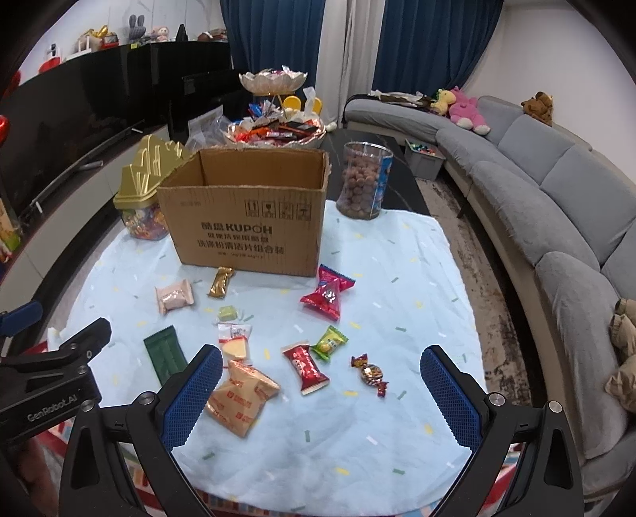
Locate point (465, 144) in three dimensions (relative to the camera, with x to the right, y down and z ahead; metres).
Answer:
(0.900, -0.804, 1.183)

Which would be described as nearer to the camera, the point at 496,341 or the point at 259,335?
the point at 259,335

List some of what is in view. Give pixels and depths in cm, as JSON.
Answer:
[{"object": "red bar", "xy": [305, 368], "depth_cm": 26.8}, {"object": "foil candy", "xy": [371, 374], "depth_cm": 26.9}, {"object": "tan pack", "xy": [243, 395], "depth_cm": 22.2}, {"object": "pale blue cloth", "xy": [397, 278], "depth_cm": 39.4}, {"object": "open cardboard box", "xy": [246, 235], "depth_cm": 32.0}]

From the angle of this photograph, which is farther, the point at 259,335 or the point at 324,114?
the point at 324,114

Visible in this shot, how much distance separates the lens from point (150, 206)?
36.7cm

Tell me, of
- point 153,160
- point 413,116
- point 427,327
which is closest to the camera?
point 427,327

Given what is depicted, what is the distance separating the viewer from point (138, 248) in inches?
15.58

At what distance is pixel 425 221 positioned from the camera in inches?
20.25

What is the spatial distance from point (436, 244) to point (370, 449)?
1.290ft

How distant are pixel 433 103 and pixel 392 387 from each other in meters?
2.520

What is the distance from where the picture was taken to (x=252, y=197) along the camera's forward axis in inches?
10.81

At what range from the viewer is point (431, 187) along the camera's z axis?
1.556 metres

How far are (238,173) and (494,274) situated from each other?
3.945 feet

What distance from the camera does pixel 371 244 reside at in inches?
17.51

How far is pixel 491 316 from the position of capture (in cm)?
84.3

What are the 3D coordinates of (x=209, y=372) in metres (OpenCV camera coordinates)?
(-0.050, 0.044, 0.095)

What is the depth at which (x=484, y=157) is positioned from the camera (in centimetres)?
105.3

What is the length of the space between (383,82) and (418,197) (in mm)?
2284
